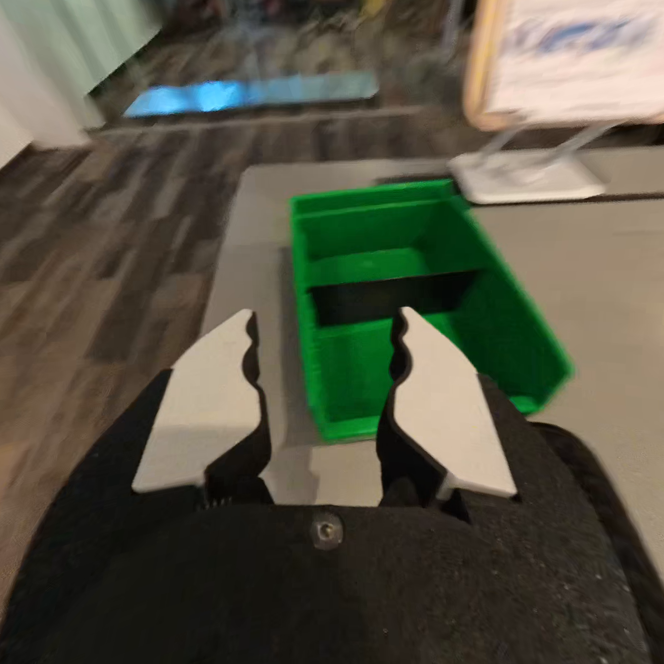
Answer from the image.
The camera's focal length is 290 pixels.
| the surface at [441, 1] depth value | 11.1 feet. |
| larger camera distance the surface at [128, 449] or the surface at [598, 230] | The surface at [598, 230]. |
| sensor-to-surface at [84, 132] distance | 8.2 feet. |
